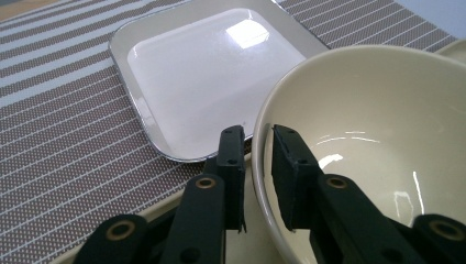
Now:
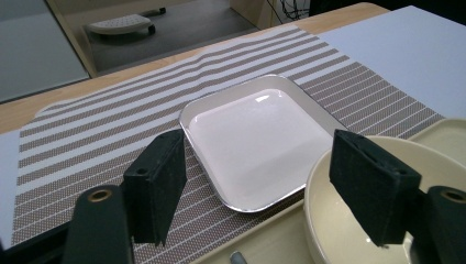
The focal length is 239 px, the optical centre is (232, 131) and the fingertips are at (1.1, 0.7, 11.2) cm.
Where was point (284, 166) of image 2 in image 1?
[246, 104]
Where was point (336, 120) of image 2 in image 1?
[323, 44]
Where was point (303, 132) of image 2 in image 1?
[276, 62]
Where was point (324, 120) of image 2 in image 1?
[306, 45]
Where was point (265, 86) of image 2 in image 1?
[231, 4]
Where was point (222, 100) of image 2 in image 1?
[172, 23]
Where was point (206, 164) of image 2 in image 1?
[144, 105]
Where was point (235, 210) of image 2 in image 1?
[173, 160]
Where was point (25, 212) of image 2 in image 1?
out of view
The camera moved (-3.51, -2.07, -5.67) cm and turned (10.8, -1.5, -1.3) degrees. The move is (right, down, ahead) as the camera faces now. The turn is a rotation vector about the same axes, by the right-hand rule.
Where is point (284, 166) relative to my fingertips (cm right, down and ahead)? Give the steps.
Same point in image 1: (246, 104)
Lens distortion: small
Without the rotation = (246, 104) rotated by (-10.8, 1.5, 1.3) degrees = (252, 150)
Parallax in x = 252 − 284 = -32 px
Pixels from centre = 252 − 232 = 20 px
Depth = (focal length × move right − pixels from centre × move ahead) ÷ parallax = (239 × (-3.51) − 20 × (-5.67)) ÷ (-32) = (-838.89 − (-113.4)) ÷ (-32) = -725.49 ÷ (-32) = 22.7 cm
Right of the camera = (x − centre x) × depth ÷ focal length = (284 − 232) × 22.7 ÷ 239 = 4.9 cm
Down from the camera = (y − centre y) × depth ÷ focal length = (166 − 131) × 22.7 ÷ 239 = 3.3 cm
From the fingertips = (right, down, depth) − fingertips = (4.9, 3.3, 22.7) − (1.1, 0.7, 11.2) = (3.8, 2.6, 11.5) cm
Would closing now pinch that exact spot? no
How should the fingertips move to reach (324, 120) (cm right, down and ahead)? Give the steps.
Same point in image 1: (306, 45)
Lens distortion: small
Without the rotation = (306, 45) rotated by (-10.8, 1.5, 1.3) degrees = (311, 94)
Parallax in y = 94 − 120 = -26 px
Pixels from centre = 94 − 131 = -37 px
Depth = (focal length × move down − pixels from centre × move ahead) ÷ parallax = (239 × (-2.07) − (-37) × (-5.67)) ÷ (-26) = (-494.73 − 209.79) ÷ (-26) = -704.52 ÷ (-26) = 27.1 cm
Right of the camera = (x − centre x) × depth ÷ focal length = (324 − 232) × 27.1 ÷ 239 = 10.4 cm
Down from the camera = (y − centre y) × depth ÷ focal length = (120 − 131) × 27.1 ÷ 239 = -1.2 cm
From the fingertips = (right, down, depth) − fingertips = (10.4, -1.2, 27.1) − (1.1, 0.7, 11.2) = (9.3, -1.9, 15.9) cm
Would closing now pinch that exact spot? no
